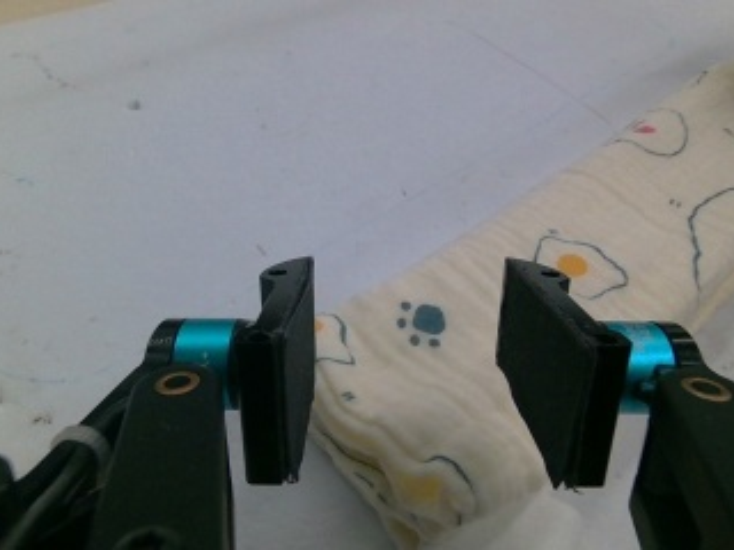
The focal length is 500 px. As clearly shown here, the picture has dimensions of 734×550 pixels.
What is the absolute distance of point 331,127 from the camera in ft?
0.76

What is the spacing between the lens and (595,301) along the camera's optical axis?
157 millimetres

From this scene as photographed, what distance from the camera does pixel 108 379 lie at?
147mm

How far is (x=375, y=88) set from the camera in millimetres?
256

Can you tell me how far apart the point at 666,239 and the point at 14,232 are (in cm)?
23.4

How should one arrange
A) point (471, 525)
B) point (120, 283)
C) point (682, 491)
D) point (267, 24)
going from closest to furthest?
1. point (682, 491)
2. point (471, 525)
3. point (120, 283)
4. point (267, 24)

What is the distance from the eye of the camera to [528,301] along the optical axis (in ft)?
0.29

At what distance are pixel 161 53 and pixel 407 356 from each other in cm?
21.0

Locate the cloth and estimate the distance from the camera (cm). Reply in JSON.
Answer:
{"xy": [425, 402], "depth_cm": 12.4}

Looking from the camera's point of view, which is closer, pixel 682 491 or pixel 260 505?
pixel 682 491

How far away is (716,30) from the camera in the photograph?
34.5 centimetres

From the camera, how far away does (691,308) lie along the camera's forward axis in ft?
0.55

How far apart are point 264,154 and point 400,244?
73mm

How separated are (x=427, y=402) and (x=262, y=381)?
0.06m

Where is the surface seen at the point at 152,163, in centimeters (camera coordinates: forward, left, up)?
(20.3, 8.9, 4.6)

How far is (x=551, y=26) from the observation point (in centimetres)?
32.0

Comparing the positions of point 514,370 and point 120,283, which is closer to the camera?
point 514,370

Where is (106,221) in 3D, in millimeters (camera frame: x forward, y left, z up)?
(183, 97, 20)
